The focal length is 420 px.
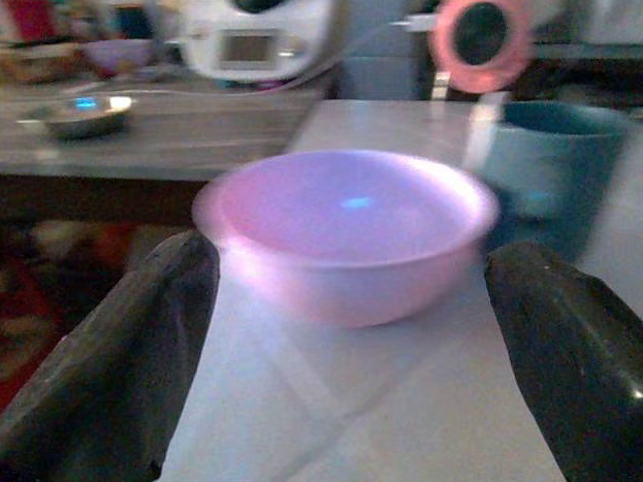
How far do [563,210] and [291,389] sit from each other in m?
0.172

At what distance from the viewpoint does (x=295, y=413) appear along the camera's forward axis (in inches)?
7.03

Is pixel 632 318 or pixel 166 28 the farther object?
pixel 166 28

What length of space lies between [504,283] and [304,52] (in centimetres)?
76.4

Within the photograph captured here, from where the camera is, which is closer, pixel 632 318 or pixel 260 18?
pixel 632 318

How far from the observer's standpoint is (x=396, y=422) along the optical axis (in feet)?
0.567

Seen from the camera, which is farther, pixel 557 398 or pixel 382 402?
pixel 382 402

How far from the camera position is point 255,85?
2.628 ft

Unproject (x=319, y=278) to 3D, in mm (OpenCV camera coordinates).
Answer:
(-1, 15, 173)

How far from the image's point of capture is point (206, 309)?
0.302 feet

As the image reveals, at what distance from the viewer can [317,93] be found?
76.3 cm

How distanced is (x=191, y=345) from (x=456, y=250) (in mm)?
130

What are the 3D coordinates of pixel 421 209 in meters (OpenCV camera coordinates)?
(0.061, -0.020, 0.255)

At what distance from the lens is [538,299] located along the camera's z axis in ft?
0.250

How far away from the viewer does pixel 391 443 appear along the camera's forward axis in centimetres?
16.5

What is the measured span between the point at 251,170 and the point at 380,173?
8.3 cm

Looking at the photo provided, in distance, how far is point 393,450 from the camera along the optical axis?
0.532ft

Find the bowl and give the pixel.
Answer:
[347, 228]
